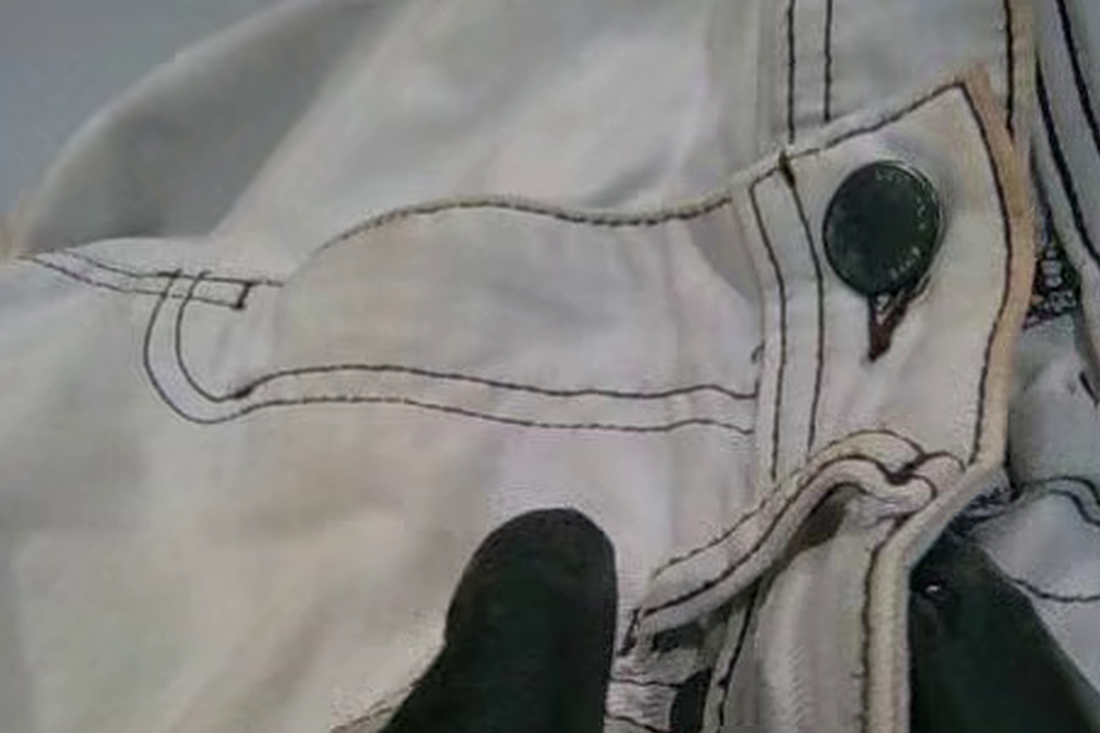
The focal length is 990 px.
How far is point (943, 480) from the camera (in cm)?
8.5
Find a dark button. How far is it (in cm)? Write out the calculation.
Position in the image: (882, 225)
Endpoints: (852, 289), (912, 169)
Size in the image = √((912 − 852)² + (289 − 169)²) = 134 px
Physical size ≈ 1.4 cm
Distance = focal length × physical size ÷ size in the image = 990 × 1.4 ÷ 134 = 10.3 cm
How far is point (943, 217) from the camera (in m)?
0.102
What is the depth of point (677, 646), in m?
0.103
